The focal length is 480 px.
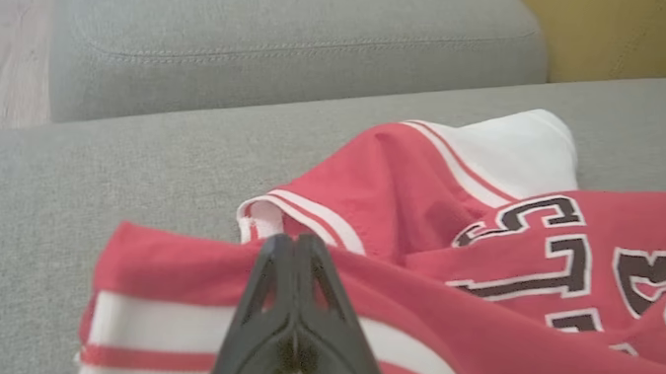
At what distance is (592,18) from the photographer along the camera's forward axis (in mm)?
596

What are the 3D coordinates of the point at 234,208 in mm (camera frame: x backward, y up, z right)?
(-243, -11, -51)

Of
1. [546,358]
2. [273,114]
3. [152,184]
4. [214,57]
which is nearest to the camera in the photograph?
[546,358]

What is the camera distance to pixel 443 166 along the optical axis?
0.234m

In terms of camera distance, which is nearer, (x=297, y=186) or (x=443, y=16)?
(x=297, y=186)

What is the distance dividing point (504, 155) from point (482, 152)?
0.039 ft

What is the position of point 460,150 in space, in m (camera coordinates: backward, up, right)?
(-0.249, 0.018, 0.063)

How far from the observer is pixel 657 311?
0.188 metres

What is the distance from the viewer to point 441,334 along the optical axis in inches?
5.63

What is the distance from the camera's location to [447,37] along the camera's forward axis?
531mm

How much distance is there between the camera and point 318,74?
0.480 meters

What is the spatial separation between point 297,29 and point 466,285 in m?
0.352

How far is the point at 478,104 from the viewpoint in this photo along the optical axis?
371 millimetres

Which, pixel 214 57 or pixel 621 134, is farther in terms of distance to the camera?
pixel 214 57

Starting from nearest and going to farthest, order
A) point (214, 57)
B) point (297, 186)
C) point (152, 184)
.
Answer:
point (297, 186)
point (152, 184)
point (214, 57)

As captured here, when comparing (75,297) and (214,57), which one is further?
(214,57)

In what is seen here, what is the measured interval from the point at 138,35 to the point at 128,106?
0.066m

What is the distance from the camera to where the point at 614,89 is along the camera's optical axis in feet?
1.391

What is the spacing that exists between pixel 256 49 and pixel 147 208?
26.1 centimetres

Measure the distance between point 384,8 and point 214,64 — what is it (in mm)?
195

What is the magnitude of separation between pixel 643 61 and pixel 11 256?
657 mm

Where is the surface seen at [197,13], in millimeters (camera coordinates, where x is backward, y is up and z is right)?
(-453, 165, -128)

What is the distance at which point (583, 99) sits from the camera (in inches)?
15.60
